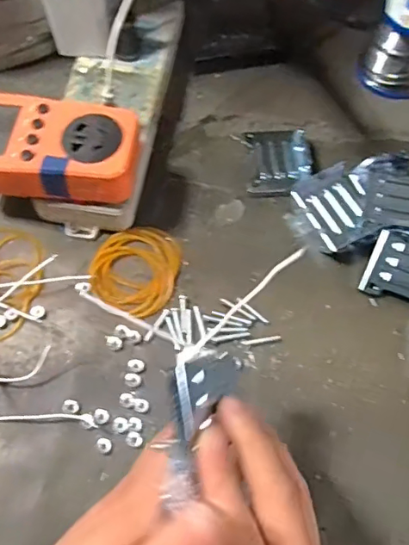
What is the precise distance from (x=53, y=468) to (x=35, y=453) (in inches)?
0.63

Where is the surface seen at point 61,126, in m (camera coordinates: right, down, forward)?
(-0.099, -0.099, 0.349)

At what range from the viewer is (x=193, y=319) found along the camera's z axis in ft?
1.17

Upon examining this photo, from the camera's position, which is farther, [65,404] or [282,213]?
[282,213]

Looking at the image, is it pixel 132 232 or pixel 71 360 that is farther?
pixel 132 232

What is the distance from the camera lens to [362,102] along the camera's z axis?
459 millimetres

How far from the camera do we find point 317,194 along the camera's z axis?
1.293ft

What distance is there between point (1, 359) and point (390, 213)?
293 millimetres

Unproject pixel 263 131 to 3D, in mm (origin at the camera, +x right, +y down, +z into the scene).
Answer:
(47, -115, 435)

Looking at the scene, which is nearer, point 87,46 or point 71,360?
point 71,360

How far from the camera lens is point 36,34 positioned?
0.46 m

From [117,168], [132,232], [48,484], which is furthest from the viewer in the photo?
[132,232]

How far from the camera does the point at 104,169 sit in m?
0.33

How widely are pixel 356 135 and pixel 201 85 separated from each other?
0.14 meters

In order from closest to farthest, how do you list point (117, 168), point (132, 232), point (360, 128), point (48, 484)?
point (48, 484), point (117, 168), point (132, 232), point (360, 128)

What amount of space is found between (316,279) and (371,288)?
0.04 m

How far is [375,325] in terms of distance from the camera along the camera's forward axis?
36.5 cm

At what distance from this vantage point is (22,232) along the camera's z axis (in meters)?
0.38

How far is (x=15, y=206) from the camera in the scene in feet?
1.26

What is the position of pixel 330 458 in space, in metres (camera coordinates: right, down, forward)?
(0.079, 0.119, 0.319)

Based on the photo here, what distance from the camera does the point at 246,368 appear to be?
34.3cm

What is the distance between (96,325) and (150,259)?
0.06 m

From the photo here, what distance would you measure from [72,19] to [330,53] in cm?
22.5
